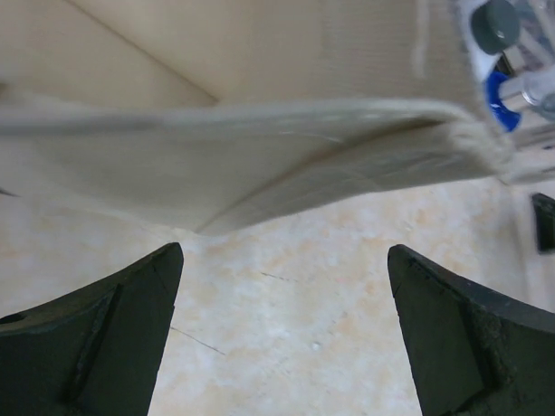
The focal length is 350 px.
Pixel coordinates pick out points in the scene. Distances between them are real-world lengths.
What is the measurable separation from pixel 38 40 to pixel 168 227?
0.17 meters

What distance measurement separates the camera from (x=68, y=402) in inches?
2.93

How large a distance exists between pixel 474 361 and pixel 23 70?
1.045ft

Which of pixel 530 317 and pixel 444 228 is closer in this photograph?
pixel 530 317

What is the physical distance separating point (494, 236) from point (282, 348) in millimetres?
333

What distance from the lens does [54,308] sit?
0.274 feet

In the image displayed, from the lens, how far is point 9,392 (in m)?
0.06

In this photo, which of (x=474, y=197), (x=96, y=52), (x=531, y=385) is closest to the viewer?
(x=531, y=385)

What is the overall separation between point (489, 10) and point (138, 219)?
294 millimetres

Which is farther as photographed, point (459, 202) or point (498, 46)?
point (459, 202)

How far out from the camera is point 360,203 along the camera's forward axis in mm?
382

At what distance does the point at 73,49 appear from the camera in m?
0.27

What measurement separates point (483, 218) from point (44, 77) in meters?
0.50

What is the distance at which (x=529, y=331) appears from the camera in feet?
0.22

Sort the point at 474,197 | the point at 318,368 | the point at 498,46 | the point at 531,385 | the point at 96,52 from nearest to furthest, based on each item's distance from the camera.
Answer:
1. the point at 531,385
2. the point at 498,46
3. the point at 96,52
4. the point at 318,368
5. the point at 474,197

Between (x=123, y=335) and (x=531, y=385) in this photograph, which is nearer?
(x=531, y=385)

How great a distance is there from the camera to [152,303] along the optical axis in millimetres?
118

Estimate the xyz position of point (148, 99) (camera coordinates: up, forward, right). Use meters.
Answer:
(0.088, 0.289, -0.106)

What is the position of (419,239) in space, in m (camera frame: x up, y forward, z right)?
(-0.037, 0.410, 0.167)

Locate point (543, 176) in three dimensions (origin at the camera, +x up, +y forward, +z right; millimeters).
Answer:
(41, 454, 350)

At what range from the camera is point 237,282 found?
1.033 ft

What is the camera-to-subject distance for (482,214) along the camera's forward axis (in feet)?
1.52
